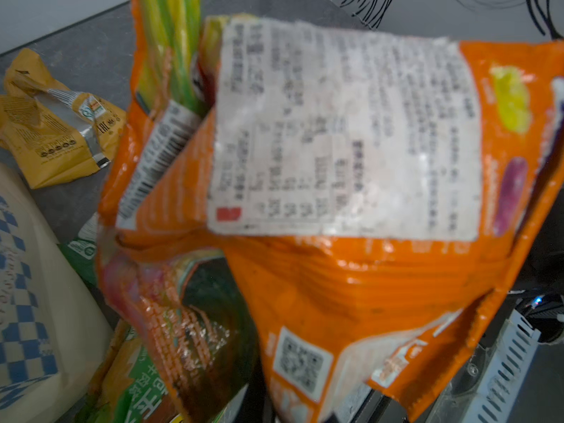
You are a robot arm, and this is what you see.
the spot at pixel (127, 349) camera distance: 9 inches.
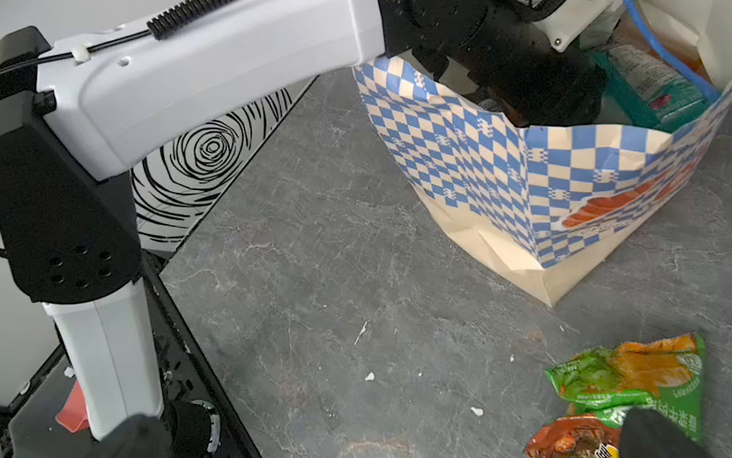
the spot at pixel (442, 91) camera distance: 11 inches.
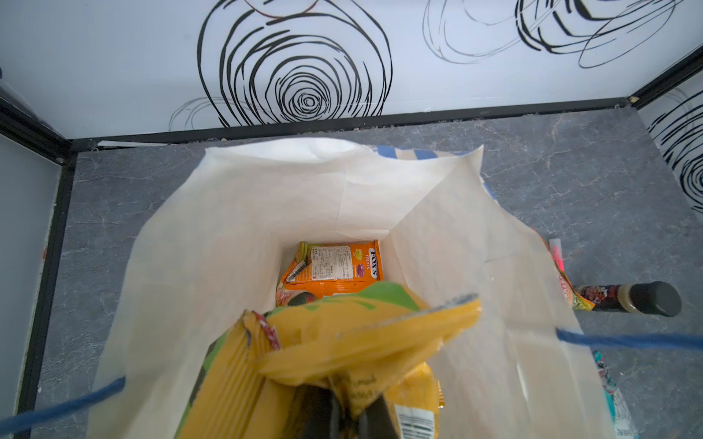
the spot at pixel (604, 277) camera distance: 17 inches.
